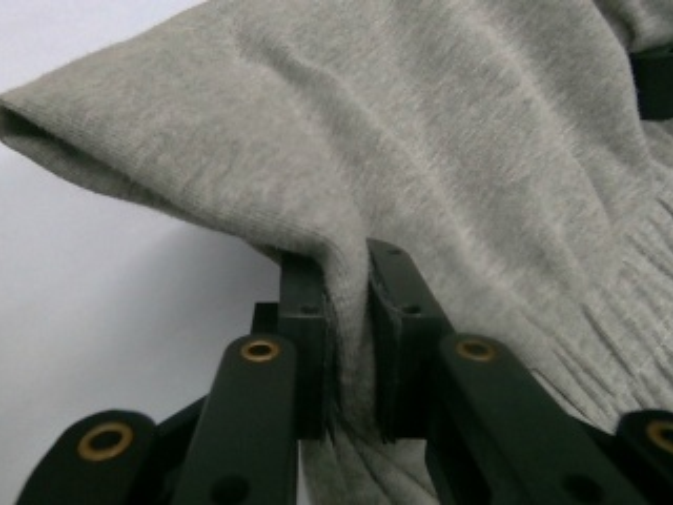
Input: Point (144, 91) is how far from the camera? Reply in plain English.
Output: 82 mm.
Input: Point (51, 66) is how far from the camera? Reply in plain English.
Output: 240 mm.
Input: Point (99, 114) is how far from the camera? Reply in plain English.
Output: 76 mm.
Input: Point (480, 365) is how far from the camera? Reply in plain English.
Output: 66 mm.
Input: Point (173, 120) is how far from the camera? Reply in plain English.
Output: 80 mm.
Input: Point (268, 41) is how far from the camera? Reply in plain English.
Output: 102 mm.
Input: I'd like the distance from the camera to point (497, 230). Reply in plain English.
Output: Somewhere near 131 mm.
